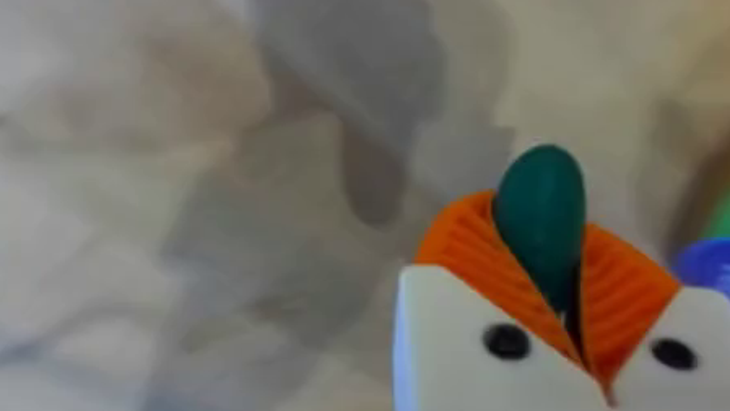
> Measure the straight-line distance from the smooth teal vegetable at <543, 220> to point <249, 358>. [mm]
171
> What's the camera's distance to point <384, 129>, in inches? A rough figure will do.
9
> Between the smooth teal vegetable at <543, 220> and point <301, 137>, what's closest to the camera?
smooth teal vegetable at <543, 220>
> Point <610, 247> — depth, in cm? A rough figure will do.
15
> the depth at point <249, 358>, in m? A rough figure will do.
0.27
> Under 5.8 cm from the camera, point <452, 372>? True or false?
False.
